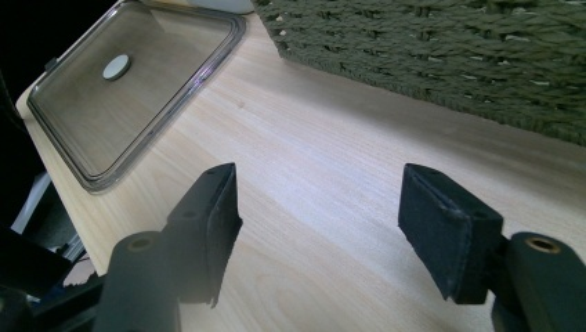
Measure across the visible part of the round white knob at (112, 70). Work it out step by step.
Real span ~ 3.5 cm
Endpoints: (105, 79), (127, 56)
Span in the image = sqrt((127 - 105)**2 + (79 - 56)**2) = 32 px
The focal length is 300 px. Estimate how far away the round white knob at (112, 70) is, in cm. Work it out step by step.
Depth = focal length * real span / span in the image = 300 * 3.5 / 32 = 32.8 cm
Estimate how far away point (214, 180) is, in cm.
8.9
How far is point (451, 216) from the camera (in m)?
0.071
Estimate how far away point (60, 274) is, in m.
0.456
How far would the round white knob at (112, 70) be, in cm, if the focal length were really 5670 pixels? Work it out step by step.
Depth = focal length * real span / span in the image = 5670 * 3.5 / 32 = 620.2 cm
